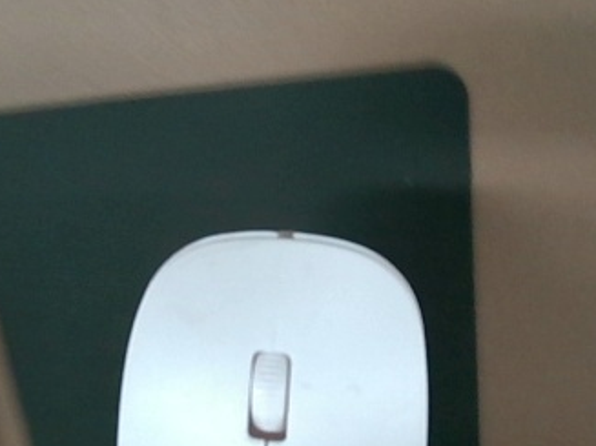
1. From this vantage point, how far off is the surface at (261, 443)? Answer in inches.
It's roughly 4.7 in from the lens.
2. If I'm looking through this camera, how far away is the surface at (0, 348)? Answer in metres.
The depth is 0.245 m.
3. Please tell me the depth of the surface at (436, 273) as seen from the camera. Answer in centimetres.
It's roughly 21.6 cm from the lens.
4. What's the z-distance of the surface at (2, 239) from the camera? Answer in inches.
Its depth is about 9.2 in.
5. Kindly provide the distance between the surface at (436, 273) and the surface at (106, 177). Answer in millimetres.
Best guess: 107 mm.
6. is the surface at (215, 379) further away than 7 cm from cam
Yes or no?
yes
